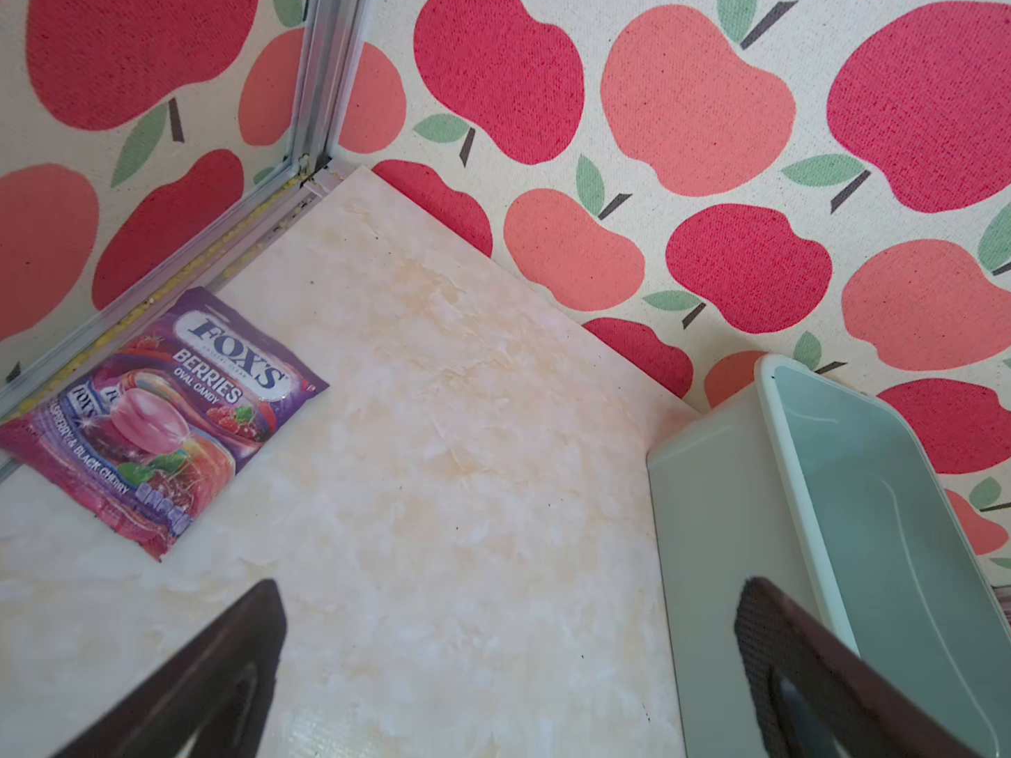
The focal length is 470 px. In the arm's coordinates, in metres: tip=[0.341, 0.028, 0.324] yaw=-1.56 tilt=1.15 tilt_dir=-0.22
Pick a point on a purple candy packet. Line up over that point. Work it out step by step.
Purple candy packet: at (165, 415)
Going straight down, the gripper lands at: (297, 672)
Error right in the image ≈ -0.126 m
Error up in the image ≈ 0.136 m
Image right, in the arm's axes = (cos(yaw), sin(yaw)) = (cos(-1.56), sin(-1.56)) = (0.011, -1.000)
Image up, in the arm's axes = (-sin(yaw), cos(yaw)) = (1.000, 0.011)
Move = error right × image right + error up × image up = -0.126 × (0.011, -1.000) + 0.136 × (1.000, 0.011) = (0.135, 0.127) m
Target = tip + move = (0.341, 0.028) + (0.135, 0.127) = (0.476, 0.155) m
Length of the move = √(0.135² + 0.127²) = 0.185 m
Lined up to begin with (within 0.02 m)? 0.185 ≥ 0.02, so no
